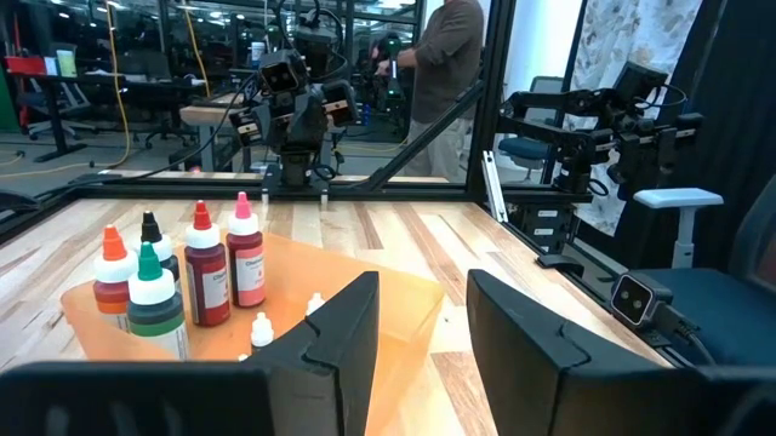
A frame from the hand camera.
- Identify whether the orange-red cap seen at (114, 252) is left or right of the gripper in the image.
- Left
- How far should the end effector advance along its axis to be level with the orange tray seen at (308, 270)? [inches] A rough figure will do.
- 11 inches
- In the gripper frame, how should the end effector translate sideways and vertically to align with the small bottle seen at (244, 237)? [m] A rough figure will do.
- 0.16 meters to the left, 0.09 meters down
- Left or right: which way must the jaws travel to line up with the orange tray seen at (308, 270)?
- Left
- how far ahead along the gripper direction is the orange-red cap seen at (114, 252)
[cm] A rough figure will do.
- 17 centimeters
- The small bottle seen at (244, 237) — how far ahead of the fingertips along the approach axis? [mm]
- 261 millimeters
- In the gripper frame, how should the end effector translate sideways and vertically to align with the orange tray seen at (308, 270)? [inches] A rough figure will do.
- 4 inches to the left, 5 inches down
